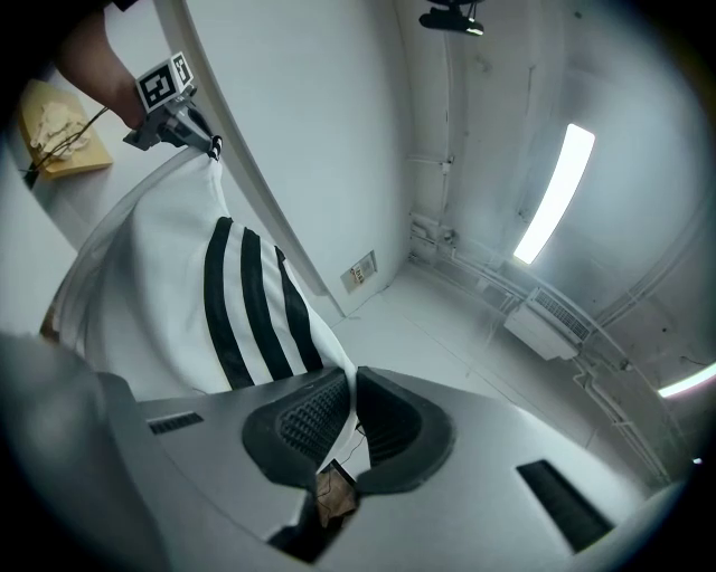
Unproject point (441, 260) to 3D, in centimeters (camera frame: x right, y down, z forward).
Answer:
(136.3, -38.5, 257.6)

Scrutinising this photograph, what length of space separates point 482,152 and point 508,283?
1621mm

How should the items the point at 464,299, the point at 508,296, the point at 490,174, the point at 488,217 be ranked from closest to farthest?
the point at 490,174 < the point at 488,217 < the point at 508,296 < the point at 464,299

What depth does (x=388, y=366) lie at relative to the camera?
85.92 inches

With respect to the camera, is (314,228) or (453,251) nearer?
(314,228)

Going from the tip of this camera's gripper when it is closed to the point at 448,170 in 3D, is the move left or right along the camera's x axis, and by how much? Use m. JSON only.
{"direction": "right", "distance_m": 0.883}

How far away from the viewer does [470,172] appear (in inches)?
57.68

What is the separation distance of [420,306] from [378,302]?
67.0 cm

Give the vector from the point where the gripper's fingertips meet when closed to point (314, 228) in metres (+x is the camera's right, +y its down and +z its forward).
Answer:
(-0.364, -0.543, 1.309)

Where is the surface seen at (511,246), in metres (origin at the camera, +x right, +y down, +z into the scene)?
(1.833, -0.454, 1.577)

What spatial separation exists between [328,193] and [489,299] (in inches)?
106.42

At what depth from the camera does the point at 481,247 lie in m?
1.792

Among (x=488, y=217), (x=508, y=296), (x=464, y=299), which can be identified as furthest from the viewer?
(x=464, y=299)

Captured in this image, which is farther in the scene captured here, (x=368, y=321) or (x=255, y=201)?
(x=368, y=321)

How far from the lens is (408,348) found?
2273mm

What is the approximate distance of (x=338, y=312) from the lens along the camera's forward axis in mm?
2510

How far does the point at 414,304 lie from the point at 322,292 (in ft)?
4.773

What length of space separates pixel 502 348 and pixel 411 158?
2.799 metres

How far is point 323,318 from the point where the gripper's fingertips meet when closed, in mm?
2358

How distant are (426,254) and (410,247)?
30.8cm

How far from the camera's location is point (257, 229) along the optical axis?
4.012 feet

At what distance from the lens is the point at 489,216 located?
1.614 meters

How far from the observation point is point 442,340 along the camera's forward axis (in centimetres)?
222.7

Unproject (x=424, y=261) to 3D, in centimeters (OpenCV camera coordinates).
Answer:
(118.8, -39.9, 286.7)

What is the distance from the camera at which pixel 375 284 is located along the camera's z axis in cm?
266.0

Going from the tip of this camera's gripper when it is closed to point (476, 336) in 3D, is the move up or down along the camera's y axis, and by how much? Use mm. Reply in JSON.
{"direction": "down", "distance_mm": 715}

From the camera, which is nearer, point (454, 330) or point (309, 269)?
point (309, 269)
